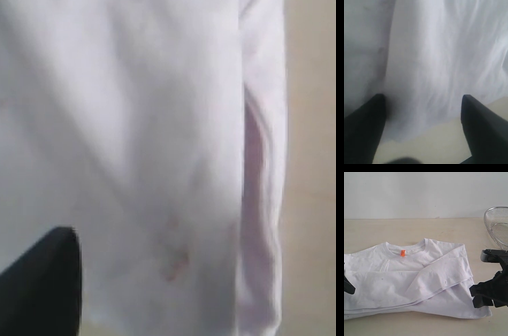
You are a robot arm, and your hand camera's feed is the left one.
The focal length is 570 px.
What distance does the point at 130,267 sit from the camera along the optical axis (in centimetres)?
16.3

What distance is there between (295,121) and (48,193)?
0.240 ft

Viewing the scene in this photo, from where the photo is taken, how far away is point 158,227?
156 millimetres

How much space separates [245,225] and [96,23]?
0.065m

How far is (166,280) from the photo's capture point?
16.0 cm

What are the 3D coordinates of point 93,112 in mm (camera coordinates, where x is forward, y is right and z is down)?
(152, -20, -15)

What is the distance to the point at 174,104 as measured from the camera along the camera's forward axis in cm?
14.4

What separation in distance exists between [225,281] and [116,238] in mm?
32

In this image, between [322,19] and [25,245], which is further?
[25,245]

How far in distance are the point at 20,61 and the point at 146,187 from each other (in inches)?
1.91

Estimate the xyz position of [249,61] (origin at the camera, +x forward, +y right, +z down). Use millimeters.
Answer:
(136, 20, -26)

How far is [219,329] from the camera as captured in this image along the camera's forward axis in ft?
0.516

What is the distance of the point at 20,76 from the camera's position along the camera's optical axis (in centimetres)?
15.9

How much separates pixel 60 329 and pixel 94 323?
0.222 ft

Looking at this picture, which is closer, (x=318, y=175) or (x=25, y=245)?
(x=318, y=175)

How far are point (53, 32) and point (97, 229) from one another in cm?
5.5

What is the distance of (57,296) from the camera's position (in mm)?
104

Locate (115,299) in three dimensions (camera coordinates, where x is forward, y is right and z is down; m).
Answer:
(0.167, -0.015, 0.037)

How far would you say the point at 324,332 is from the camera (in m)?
0.148

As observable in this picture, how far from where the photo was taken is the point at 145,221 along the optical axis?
157 millimetres
